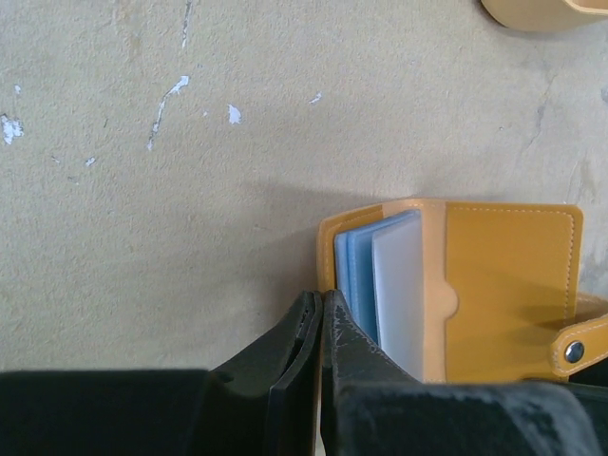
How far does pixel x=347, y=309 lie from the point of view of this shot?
About 12.0 cm.
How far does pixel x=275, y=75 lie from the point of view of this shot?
About 16.8 cm.
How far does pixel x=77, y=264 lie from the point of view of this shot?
About 14.9 cm.
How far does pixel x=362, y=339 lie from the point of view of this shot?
About 9.5 cm.
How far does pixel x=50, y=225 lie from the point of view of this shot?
About 14.5 cm.
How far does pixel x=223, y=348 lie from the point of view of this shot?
About 17.4 cm.
